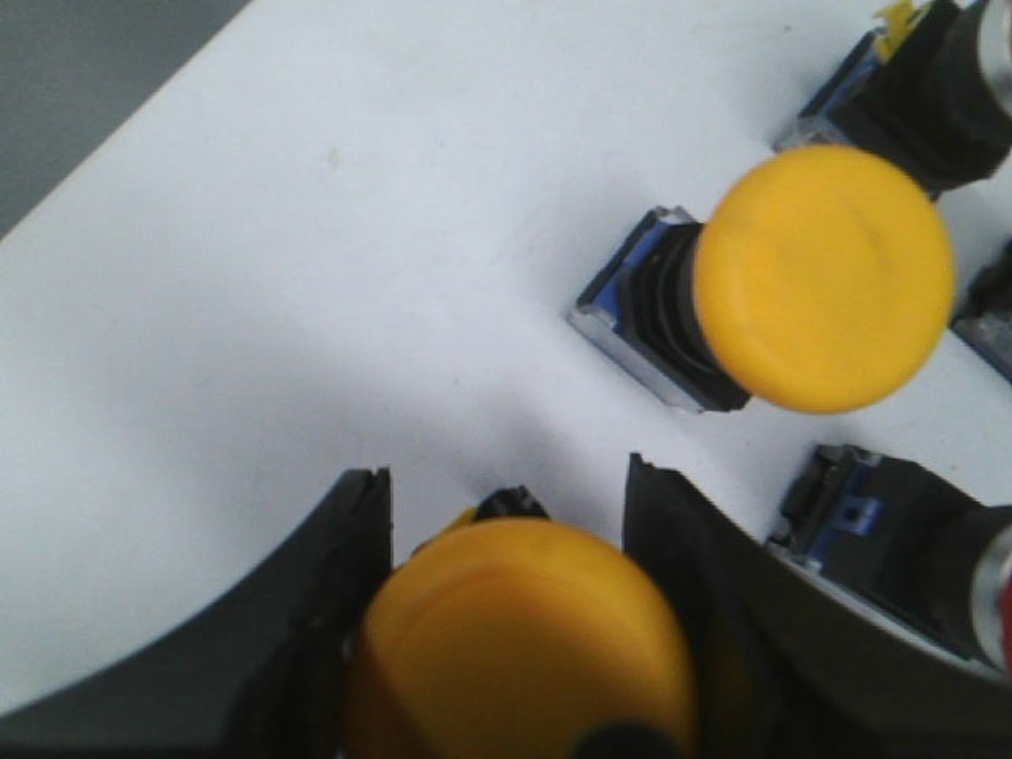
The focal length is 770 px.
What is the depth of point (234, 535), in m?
0.167
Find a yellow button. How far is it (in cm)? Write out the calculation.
Pixel: (824, 285)
Opposite edges: (730, 374), (917, 186)
Apparent span = √((917 − 730)² + (374 − 186)²) = 265 px
Actual span ≈ 3.8 cm
Depth = focal length × actual span / apparent span = 770 × 3.8 / 265 = 11.0 cm
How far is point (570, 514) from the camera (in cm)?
17.9
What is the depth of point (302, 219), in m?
0.171
